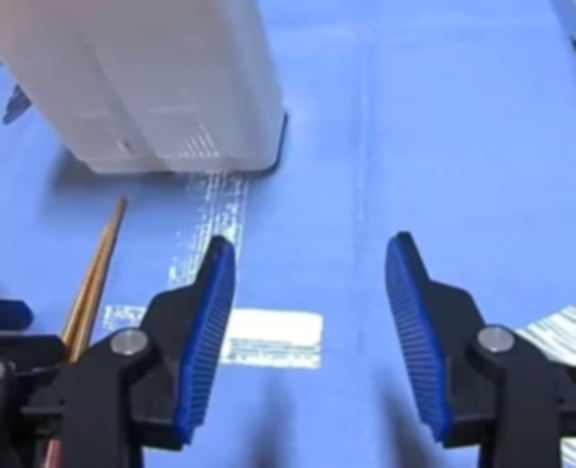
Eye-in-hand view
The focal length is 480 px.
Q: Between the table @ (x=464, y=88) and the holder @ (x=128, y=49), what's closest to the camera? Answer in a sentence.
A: The holder is closest.
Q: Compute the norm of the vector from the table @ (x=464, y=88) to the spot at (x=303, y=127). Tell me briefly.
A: roughly 10.3 cm
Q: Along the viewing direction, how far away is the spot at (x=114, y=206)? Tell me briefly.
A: Roughly 28.6 cm from the viewpoint.
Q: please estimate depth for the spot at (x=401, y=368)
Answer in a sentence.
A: I'd estimate 20.4 cm.
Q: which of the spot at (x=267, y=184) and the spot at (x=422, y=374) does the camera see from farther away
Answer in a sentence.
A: The spot at (x=267, y=184) is more distant.
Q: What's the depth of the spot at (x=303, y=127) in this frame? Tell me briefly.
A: Close to 28.5 cm.
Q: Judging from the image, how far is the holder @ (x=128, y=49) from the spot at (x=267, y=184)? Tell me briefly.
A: ~11.0 cm
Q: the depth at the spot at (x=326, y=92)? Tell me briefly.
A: 29.5 cm, roughly.
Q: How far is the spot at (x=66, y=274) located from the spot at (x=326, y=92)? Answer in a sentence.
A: It's about 19.9 cm.
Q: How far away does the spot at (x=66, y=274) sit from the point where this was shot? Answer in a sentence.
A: I'd say 26.9 cm.
